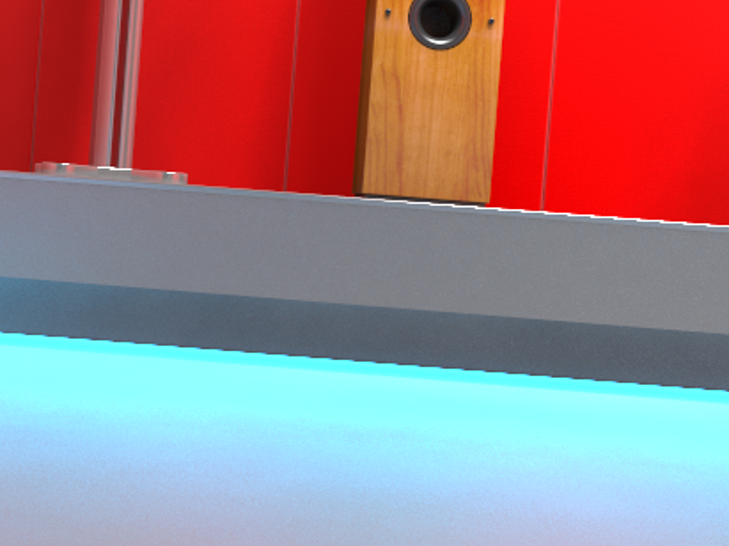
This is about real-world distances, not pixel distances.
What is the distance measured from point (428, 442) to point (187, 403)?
32cm

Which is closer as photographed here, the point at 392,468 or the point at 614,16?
the point at 392,468

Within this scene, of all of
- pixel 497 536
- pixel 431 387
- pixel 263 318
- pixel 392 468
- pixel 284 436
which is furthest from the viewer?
pixel 263 318

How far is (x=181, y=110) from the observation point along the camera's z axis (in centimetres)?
307

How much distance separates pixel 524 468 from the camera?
59.4 inches

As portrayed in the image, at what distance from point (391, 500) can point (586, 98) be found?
1.82m

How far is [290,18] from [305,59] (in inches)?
3.3

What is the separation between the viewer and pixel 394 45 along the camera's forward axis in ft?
8.10

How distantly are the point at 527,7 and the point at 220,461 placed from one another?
1.77 m

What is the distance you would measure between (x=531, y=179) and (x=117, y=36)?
87 cm

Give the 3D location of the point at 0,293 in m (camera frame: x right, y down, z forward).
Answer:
(-0.57, 0.03, 2.51)

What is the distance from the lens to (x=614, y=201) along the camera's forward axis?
300cm

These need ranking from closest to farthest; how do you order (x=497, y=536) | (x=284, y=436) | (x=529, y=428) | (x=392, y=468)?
(x=497, y=536), (x=392, y=468), (x=284, y=436), (x=529, y=428)

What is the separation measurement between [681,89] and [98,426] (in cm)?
171

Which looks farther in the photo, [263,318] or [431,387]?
[263,318]

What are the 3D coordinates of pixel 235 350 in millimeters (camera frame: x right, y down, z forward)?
(-202, 120, 2477)

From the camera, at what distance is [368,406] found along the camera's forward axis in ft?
6.24

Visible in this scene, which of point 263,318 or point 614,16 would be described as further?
point 614,16

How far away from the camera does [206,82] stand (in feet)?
10.1

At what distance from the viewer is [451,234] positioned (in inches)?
88.2

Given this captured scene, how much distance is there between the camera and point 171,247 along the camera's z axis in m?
2.28

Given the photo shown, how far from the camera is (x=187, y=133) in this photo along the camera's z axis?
10.1ft

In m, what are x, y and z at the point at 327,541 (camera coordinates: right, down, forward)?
(-0.03, 0.19, 1.12)
